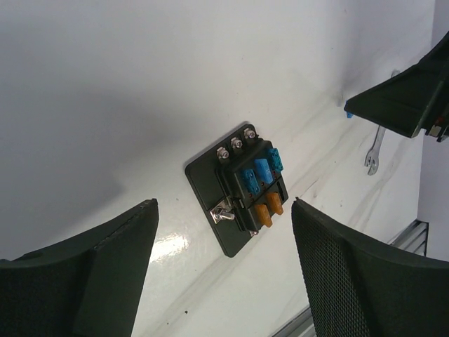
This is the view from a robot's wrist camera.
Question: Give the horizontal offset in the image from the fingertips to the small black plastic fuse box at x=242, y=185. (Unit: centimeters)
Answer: right by 2 cm

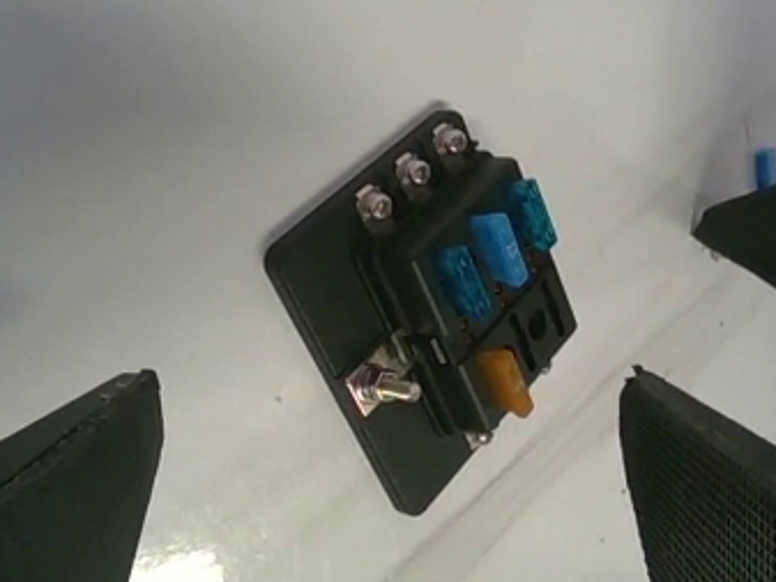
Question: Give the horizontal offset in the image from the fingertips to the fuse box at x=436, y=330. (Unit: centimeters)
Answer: right by 2 cm

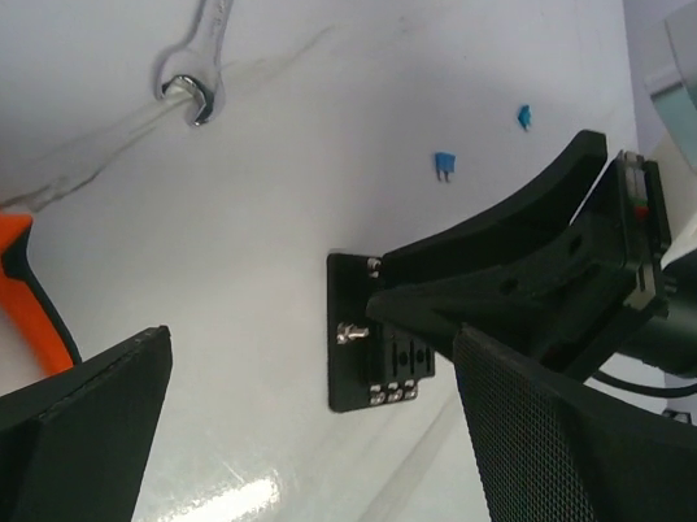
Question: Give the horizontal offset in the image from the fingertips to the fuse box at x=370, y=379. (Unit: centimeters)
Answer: right by 4 cm

